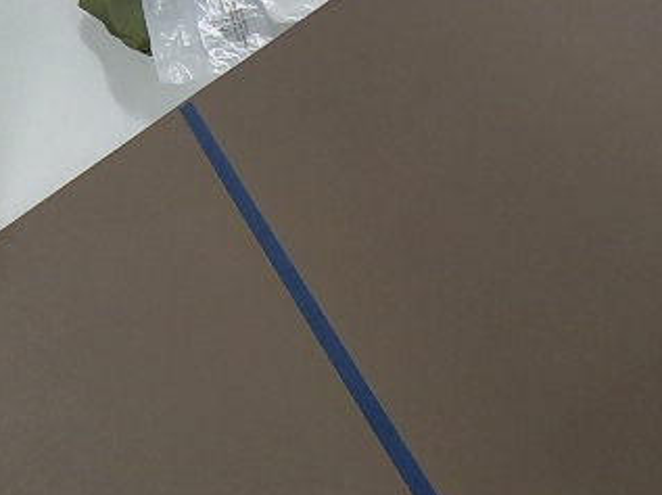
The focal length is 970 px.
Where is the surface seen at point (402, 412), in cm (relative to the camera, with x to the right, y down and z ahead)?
(3.7, 8.4, 50.3)

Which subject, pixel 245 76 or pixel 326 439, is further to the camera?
pixel 245 76

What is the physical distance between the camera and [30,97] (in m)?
0.853

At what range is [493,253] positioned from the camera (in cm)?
52.0

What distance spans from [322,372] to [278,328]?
3.9 centimetres

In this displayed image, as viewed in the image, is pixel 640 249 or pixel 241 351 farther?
pixel 241 351

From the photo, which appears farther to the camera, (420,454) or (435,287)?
(435,287)

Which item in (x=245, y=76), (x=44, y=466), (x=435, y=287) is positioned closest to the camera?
(x=435, y=287)

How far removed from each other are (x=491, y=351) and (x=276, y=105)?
22.0 centimetres

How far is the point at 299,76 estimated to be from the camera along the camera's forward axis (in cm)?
62.0

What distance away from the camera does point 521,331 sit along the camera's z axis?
0.497m

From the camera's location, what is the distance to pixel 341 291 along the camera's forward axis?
0.544 metres

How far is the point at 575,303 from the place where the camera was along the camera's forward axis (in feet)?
1.615

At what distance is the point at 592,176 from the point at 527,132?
4.8cm

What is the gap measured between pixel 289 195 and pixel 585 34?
200 mm

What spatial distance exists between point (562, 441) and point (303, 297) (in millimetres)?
166

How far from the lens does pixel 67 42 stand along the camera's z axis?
86.6 centimetres

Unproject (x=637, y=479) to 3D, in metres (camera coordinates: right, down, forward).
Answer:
(0.142, 0.108, 0.447)

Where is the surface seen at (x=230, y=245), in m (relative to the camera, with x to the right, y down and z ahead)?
(-0.059, -0.002, 0.583)

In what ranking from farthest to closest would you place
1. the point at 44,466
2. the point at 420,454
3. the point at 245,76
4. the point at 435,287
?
the point at 245,76
the point at 44,466
the point at 435,287
the point at 420,454

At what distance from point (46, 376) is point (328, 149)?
0.692 feet

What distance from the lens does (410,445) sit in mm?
494

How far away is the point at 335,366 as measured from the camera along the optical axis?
0.527 meters
